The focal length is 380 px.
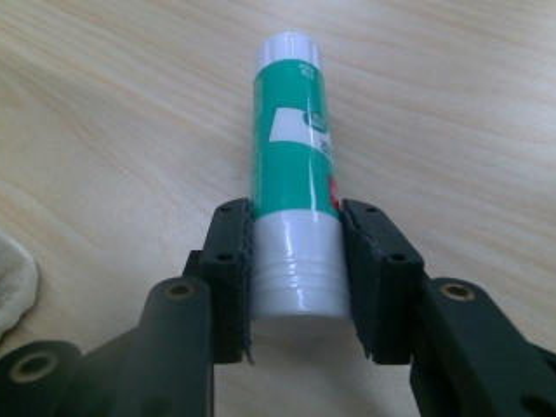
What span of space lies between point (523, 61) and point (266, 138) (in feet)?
0.445

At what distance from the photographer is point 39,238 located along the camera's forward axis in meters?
0.130

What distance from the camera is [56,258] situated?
126 mm

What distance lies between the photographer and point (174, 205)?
136 mm

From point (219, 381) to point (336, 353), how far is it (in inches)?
1.35

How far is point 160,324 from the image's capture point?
0.061m

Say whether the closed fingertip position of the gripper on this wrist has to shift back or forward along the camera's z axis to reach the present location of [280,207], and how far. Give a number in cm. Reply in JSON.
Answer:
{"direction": "back", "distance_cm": 2.2}

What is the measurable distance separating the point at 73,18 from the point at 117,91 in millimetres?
67

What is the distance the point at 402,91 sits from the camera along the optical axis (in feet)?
0.531

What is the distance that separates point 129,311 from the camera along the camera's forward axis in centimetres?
11.7

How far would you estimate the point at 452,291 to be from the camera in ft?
0.238

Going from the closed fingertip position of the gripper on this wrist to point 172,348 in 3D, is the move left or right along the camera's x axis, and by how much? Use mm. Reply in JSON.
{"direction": "left", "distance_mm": 20}

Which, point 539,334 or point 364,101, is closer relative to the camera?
point 539,334

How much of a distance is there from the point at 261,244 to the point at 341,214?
0.023 m

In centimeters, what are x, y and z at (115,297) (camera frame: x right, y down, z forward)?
(-5.2, 2.9, 11.9)

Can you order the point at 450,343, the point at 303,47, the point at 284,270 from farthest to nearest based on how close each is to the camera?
the point at 303,47 > the point at 284,270 > the point at 450,343

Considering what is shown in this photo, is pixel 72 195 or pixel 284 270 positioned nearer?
pixel 284 270

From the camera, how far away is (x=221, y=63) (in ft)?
0.570

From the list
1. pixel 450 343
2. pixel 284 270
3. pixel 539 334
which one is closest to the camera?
pixel 450 343

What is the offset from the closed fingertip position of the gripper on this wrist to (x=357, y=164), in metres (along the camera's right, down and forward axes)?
(0.026, -0.023, 0.031)

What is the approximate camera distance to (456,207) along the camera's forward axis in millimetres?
133

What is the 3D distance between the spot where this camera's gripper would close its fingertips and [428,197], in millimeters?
55

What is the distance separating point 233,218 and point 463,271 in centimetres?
7.8

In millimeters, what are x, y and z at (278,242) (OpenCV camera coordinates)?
(0, 8, 86)

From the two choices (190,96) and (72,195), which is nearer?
(72,195)

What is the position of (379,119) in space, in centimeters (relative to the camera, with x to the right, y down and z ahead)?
(4.1, -3.6, 15.4)

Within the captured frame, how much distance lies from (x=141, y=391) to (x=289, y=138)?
0.233 feet
